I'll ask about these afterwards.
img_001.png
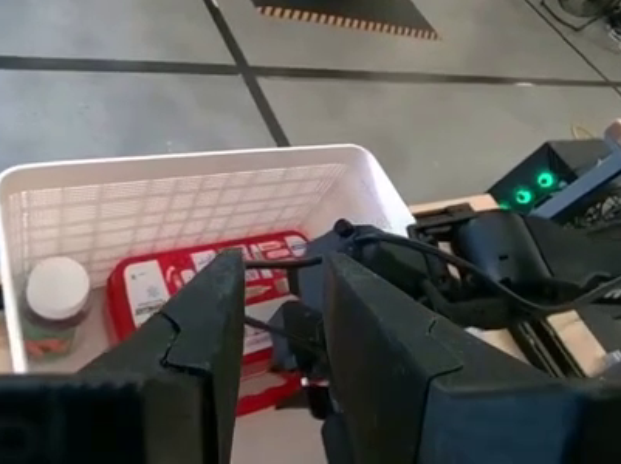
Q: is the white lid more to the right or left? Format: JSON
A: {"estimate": "left"}
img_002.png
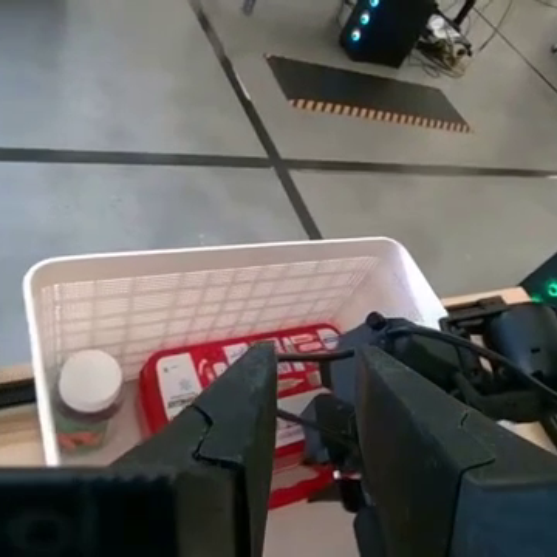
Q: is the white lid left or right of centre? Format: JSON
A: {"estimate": "left"}
